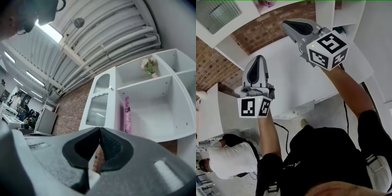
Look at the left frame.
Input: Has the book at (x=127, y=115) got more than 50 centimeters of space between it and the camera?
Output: No
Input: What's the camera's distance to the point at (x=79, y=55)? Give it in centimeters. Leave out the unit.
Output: 151.1
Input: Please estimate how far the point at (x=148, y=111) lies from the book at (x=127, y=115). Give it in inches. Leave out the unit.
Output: 10.7
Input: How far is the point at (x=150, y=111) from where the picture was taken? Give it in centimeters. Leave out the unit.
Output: 37.2
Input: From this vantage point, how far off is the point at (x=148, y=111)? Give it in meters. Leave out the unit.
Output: 0.385
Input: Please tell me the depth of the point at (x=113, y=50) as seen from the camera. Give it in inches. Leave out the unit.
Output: 38.7
